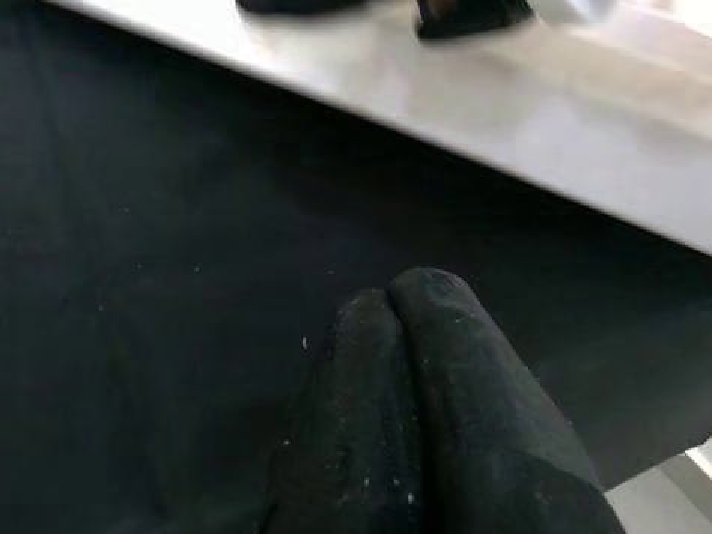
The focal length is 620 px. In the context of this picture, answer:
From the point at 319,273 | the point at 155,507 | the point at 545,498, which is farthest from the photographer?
the point at 319,273

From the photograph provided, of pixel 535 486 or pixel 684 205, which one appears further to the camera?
pixel 684 205

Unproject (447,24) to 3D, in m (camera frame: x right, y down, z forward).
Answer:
(0.025, -0.066, 0.163)

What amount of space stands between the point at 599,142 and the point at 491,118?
38mm

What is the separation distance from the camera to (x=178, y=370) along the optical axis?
194 mm

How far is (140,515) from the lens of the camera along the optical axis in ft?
0.545

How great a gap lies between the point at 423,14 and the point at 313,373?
0.124 m

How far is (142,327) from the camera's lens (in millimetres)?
200

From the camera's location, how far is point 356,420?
0.064 m

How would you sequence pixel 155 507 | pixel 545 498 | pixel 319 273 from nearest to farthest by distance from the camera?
pixel 545 498, pixel 155 507, pixel 319 273

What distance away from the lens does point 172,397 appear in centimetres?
18.8

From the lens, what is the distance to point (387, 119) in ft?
0.752

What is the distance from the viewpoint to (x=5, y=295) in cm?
19.8

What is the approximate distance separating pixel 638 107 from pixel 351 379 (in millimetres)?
183

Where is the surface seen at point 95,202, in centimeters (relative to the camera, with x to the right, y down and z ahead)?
(-9.8, -2.5, 23.0)

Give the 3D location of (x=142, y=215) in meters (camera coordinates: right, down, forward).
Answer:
(-0.081, -0.020, 0.232)

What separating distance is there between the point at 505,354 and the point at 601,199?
17.3 centimetres

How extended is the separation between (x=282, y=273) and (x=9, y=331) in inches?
3.56

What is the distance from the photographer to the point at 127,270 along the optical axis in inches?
8.42

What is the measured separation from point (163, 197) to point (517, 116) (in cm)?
13.7

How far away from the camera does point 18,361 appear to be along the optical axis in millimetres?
183

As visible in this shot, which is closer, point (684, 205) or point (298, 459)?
point (298, 459)
